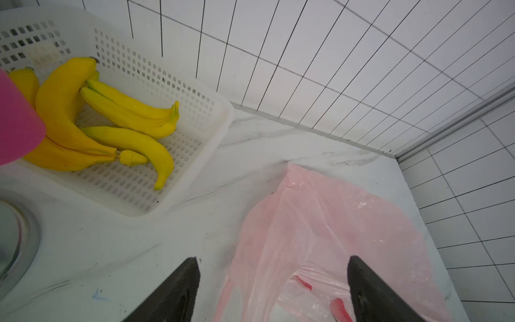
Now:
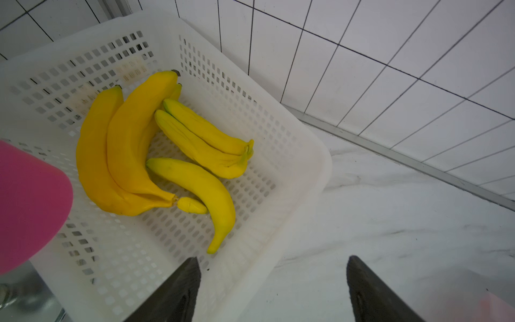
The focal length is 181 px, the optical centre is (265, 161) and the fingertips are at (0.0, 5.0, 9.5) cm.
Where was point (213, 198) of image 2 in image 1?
[152, 149]
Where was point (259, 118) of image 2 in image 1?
[179, 90]
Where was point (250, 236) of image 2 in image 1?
[187, 173]
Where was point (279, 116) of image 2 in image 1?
[194, 85]
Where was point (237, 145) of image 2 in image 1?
[163, 112]
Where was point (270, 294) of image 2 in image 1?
[210, 208]
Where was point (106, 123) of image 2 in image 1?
[31, 95]
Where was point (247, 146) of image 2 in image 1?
[173, 107]
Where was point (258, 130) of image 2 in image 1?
[180, 100]
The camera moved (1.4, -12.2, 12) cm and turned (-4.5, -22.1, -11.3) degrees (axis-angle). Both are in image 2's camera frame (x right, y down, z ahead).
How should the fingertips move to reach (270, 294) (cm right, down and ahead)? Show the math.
Same point in image 1: (210, 208)
Lens distortion: small
Without the rotation = (210, 208) rotated by (4.5, 22.1, 11.3) degrees = (275, 187)
Disparity in y = 187 - 294 = -107 px
Pixels from centre = 187 - 161 = 26 px
Depth = (focal length · move down - pixels from centre · move ahead) / disparity = (181 · (-12.2) - 26 · 12) / (-107) = (-2208.2 - 312) / (-107) = -2520.2 / (-107) = 23.6 cm
Right of the camera ≈ 0.6 cm
Down from the camera ≈ 16.3 cm
From the fingertips = (right, down, depth) - fingertips = (0.6, 16.3, 23.6) - (0.0, 5.0, 9.5) = (0.6, 11.3, 14.1) cm
Would closing now pinch that exact spot? no
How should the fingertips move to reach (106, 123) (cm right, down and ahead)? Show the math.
Same point in image 1: (31, 95)
Lens distortion: small
Without the rotation = (31, 95) rotated by (4.5, 22.1, 11.3) degrees = (168, 73)
Disparity in x = 168 - 106 = 62 px
Pixels from centre = 168 - 265 = -97 px
Depth = (focal length · move right - pixels from centre · move ahead) / disparity = (181 · 1.4 - (-97) · 12) / 62 = (253.4 - (-1164)) / 62 = 1417.4 / 62 = 22.9 cm
Right of the camera ≈ -20.3 cm
Down from the camera ≈ -4.5 cm
From the fingertips = (right, down, depth) - fingertips = (-20.3, -4.5, 22.9) - (0.0, 5.0, 9.5) = (-20.3, -9.5, 13.4) cm
Would closing now pinch that exact spot? no
